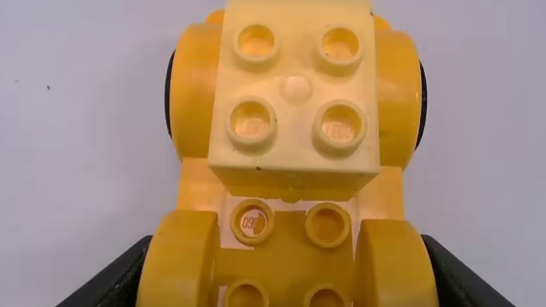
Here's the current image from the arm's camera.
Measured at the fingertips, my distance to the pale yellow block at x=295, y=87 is 46 mm.
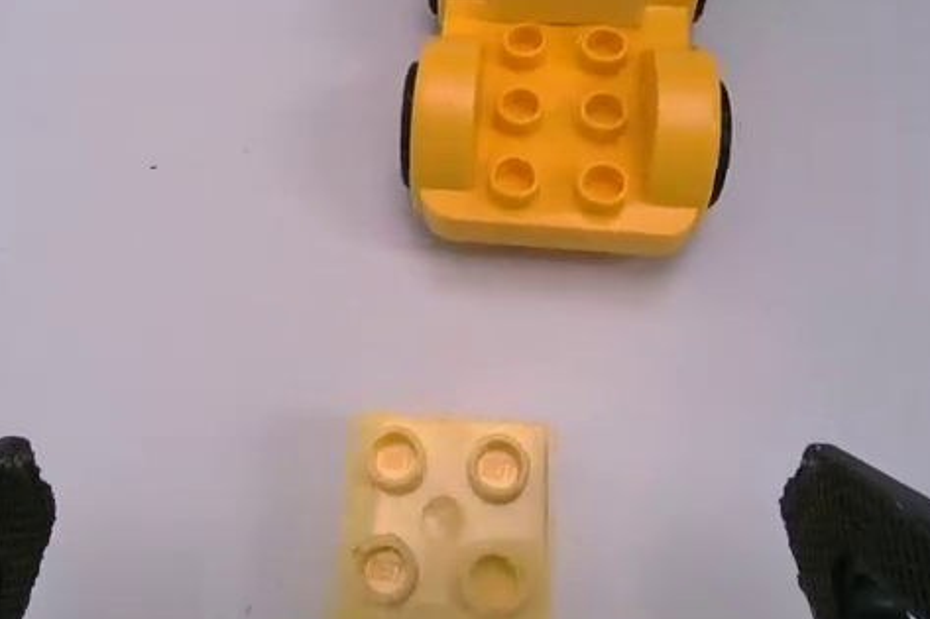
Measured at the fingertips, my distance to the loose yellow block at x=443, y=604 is 29 mm.
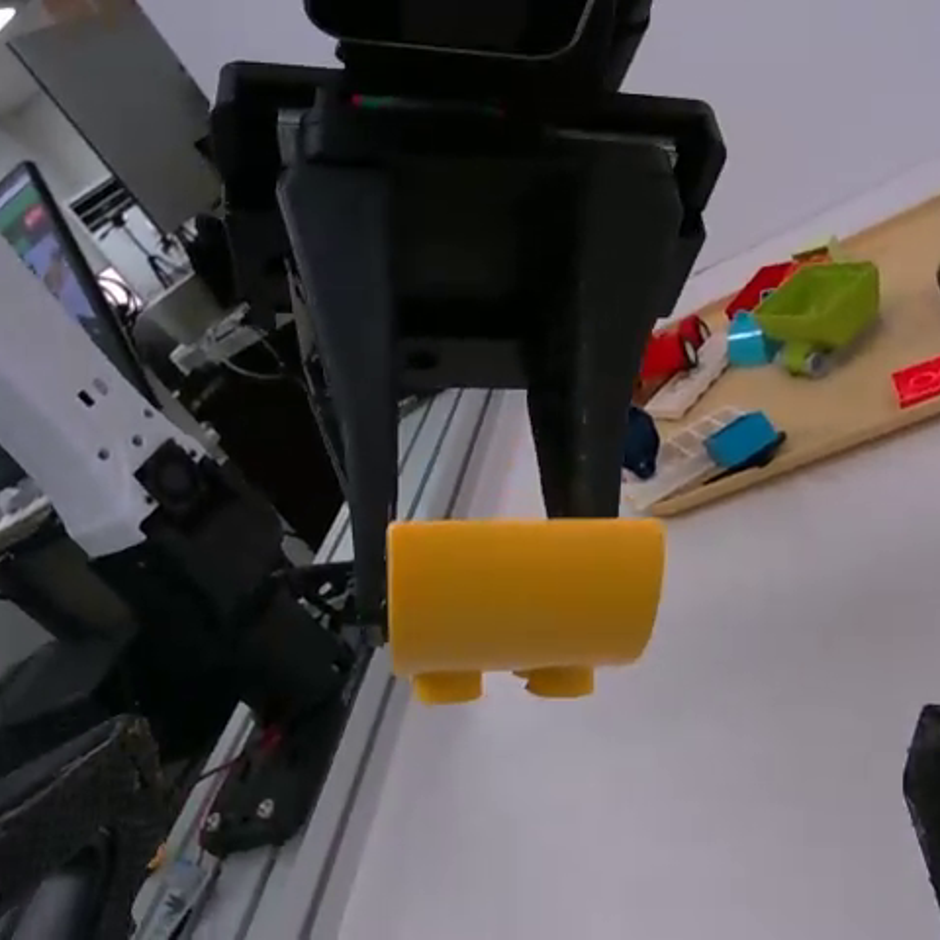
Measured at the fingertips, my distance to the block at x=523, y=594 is 23 mm.
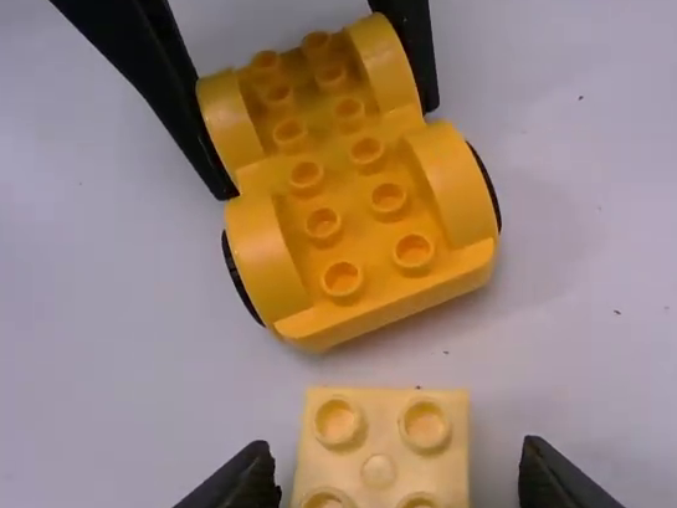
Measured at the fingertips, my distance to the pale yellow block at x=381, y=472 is 8 mm.
